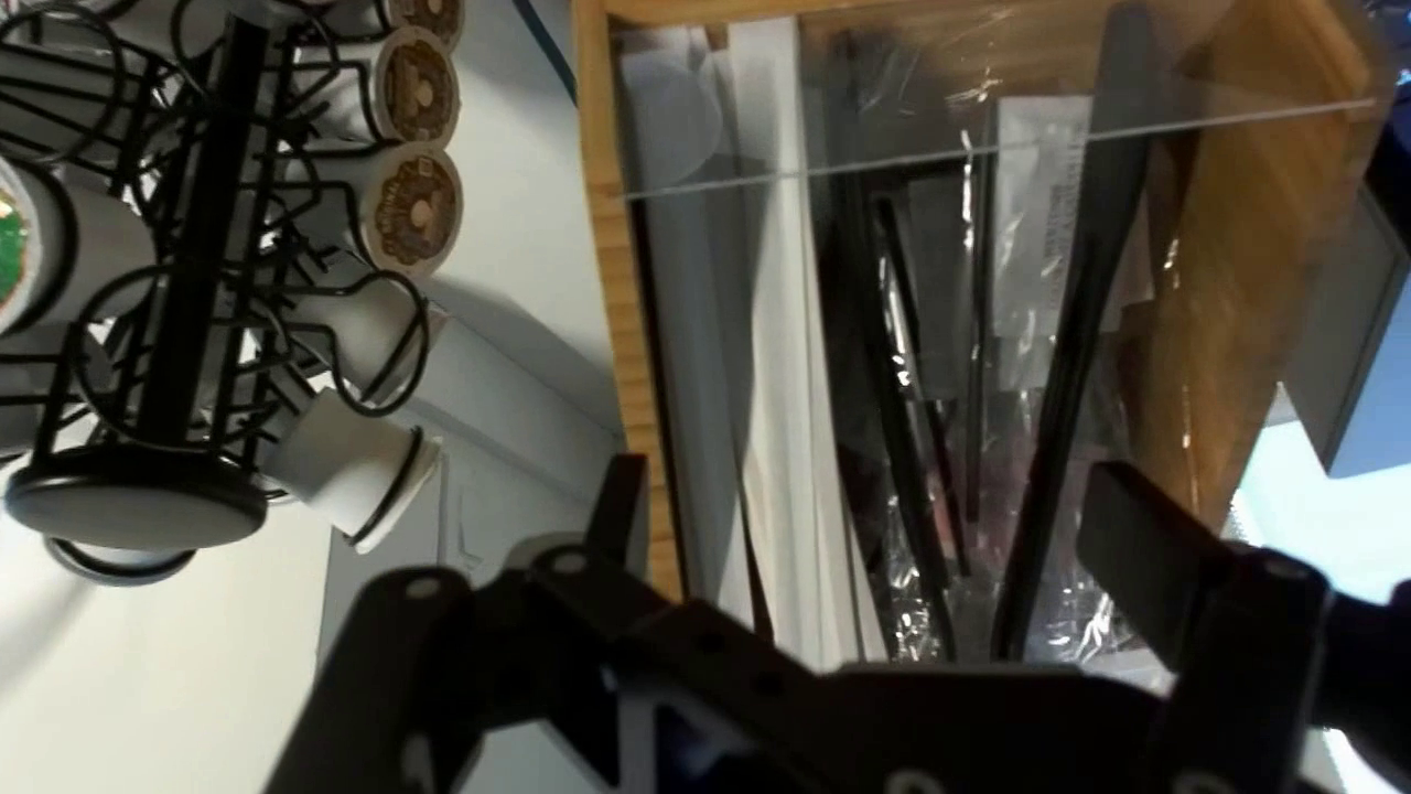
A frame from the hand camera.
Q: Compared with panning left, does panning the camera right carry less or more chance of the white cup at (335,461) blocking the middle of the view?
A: less
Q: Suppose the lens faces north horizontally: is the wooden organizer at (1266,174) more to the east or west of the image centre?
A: east
